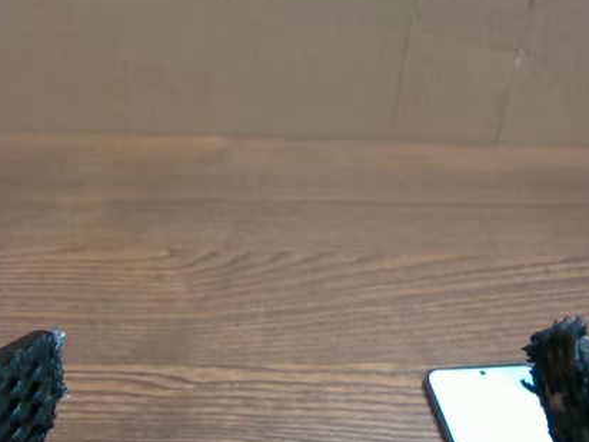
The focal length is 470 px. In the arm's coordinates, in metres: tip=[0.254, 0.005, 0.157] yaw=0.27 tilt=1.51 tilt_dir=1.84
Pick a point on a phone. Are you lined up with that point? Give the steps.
Phone: at (489, 411)
Where the gripper would land if lowered vertically: below the picture
Error right in the picture ≈ 0.131 m
Error up in the picture ≈ 0.108 m
Picture right, in the arm's axes = (cos(yaw), sin(yaw)) = (cos(0.27), sin(0.27)) = (0.964, 0.267)
Picture up, in the arm's axes = (-sin(yaw), cos(yaw)) = (-0.267, 0.964)
Move = error right × picture right + error up × picture up = 0.131 × (0.964, 0.267) + 0.108 × (-0.267, 0.964) = (0.097, 0.139) m
Target = tip + move = (0.254, 0.005) + (0.097, 0.139) = (0.351, 0.144) m
Length of the move = √(0.097² + 0.139²) = 0.169 m
Lined up (within 0.02 m)? 0.169 ≥ 0.02, so no
